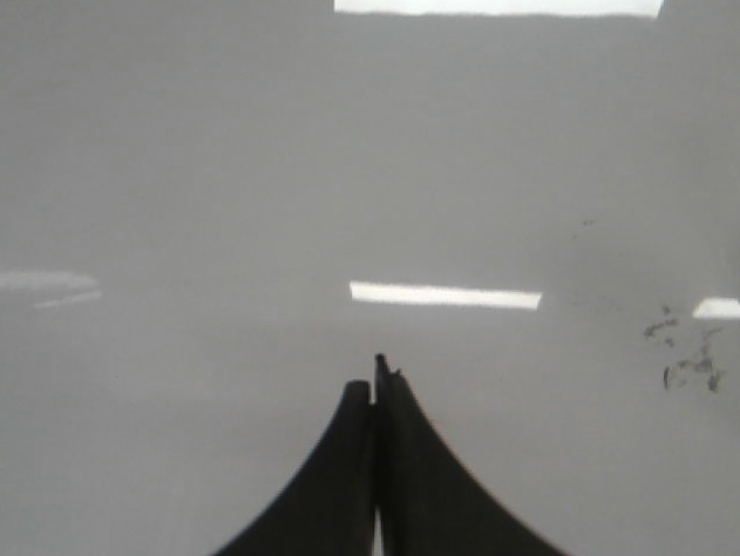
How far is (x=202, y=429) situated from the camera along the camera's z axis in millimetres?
413

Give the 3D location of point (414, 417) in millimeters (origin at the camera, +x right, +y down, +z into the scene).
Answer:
(7, 23, 96)

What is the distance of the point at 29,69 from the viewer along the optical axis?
1.408 ft

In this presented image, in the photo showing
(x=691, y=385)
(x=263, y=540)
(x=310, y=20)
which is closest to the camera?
(x=263, y=540)

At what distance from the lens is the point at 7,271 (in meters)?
0.432

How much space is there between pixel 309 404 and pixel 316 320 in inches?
2.29

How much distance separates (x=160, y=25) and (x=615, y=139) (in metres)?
0.336

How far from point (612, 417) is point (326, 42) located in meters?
0.328

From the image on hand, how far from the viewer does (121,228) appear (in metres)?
0.419

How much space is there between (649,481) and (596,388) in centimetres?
6.8

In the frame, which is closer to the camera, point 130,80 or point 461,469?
point 461,469

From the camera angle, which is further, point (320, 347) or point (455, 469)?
point (320, 347)

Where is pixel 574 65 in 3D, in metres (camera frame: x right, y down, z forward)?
(0.144, -0.150, 0.403)

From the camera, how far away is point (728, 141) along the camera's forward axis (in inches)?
15.43

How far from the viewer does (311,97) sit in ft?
1.353

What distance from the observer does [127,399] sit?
1.380 feet

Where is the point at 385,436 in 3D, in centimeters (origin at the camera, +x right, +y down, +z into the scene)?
(0.2, 2.5, 9.2)

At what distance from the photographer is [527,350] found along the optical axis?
39.4cm

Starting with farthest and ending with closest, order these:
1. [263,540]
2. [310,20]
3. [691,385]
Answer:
[310,20]
[691,385]
[263,540]

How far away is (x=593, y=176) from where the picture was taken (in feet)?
1.299

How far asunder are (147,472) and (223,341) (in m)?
0.106

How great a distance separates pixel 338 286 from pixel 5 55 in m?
0.309

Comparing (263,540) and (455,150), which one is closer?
(263,540)
